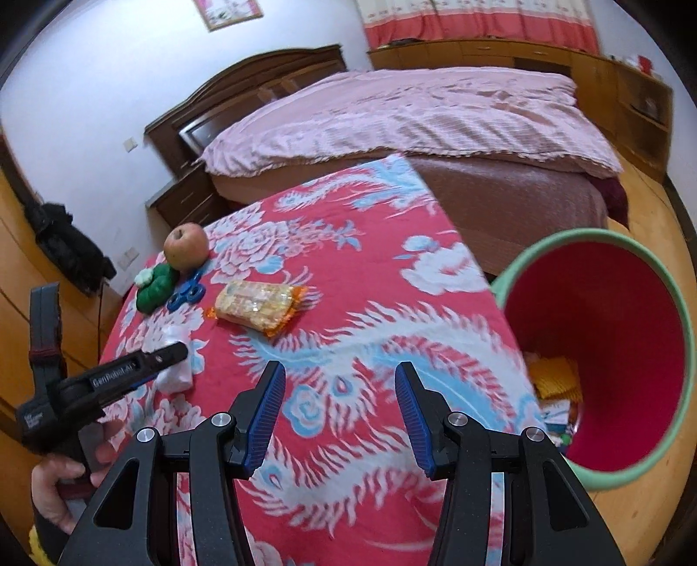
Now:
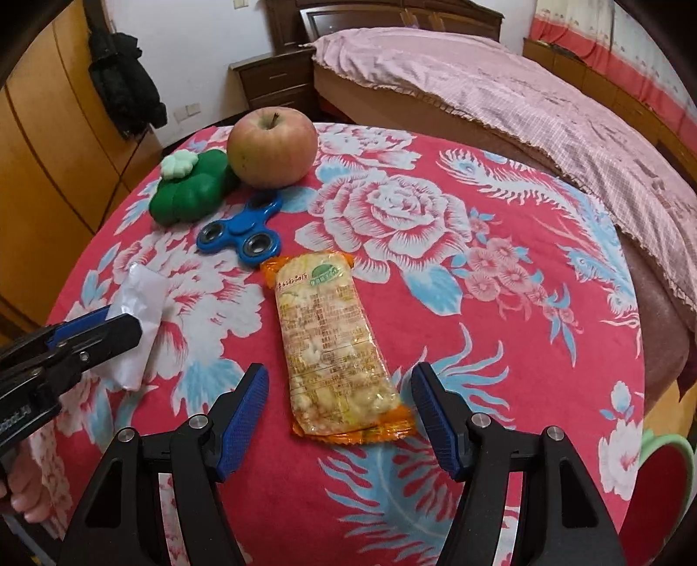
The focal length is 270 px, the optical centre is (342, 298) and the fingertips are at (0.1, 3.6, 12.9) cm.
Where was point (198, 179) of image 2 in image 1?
[157, 280]
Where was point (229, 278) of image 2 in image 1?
[187, 313]
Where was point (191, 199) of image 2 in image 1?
[158, 290]
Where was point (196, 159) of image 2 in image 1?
[152, 271]
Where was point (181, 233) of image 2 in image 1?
[159, 311]
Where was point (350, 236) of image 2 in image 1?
[232, 268]
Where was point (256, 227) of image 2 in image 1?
[192, 286]
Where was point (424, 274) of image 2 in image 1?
[264, 263]
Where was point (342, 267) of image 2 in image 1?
[236, 281]
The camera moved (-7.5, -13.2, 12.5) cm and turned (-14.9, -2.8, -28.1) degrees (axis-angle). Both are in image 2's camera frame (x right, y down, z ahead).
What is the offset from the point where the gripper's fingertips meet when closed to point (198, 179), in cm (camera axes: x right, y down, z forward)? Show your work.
In image 1: (157, 280)
Lens distortion: too large to triangulate
Estimated depth ≈ 18.6 cm
Right of the camera ≈ -12.1 cm
Down from the camera ≈ -9.9 cm
From the fingertips = (right, down, depth) - fingertips = (-12.1, -9.9, 18.6) - (0.1, 3.6, 12.9) = (-12.2, -13.5, 5.7) cm
Would closing now pinch that exact spot? no
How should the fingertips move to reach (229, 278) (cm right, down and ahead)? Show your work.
In image 1: (187, 313)
Lens distortion: too large to triangulate
Estimated depth ≈ 16.2 cm
Right of the camera ≈ -7.3 cm
Down from the camera ≈ -1.3 cm
From the fingertips = (right, down, depth) - fingertips = (-7.3, -1.3, 16.2) - (0.1, 3.6, 12.9) = (-7.4, -4.9, 3.3) cm
Would closing now pinch that exact spot? no
